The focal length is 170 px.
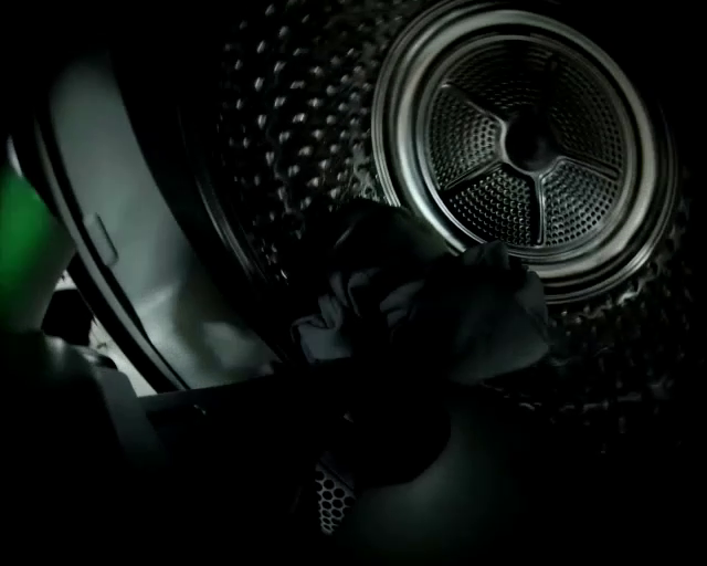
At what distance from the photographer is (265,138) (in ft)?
0.52

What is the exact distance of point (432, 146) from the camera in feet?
0.85

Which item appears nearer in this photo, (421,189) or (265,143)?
(265,143)

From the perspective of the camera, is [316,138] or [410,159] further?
[410,159]

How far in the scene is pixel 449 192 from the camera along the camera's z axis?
0.29 meters

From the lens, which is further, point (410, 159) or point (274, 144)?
point (410, 159)

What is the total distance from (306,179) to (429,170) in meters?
0.25

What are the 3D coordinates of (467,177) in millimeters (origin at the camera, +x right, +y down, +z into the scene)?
(219, -196, 252)

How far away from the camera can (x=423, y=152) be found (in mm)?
271

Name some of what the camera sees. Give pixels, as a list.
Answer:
- drum (541, 143)
- bunched dark garment (441, 308)

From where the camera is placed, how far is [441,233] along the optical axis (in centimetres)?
32.7

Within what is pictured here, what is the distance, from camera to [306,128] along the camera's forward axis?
18.7 centimetres

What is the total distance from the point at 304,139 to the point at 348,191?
0.12m

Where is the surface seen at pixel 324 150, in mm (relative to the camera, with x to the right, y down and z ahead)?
(-47, -206, 225)

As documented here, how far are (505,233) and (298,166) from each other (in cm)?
38.9

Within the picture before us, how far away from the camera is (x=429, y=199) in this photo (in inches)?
12.57

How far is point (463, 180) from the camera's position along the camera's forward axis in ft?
0.86

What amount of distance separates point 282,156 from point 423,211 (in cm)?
28.4
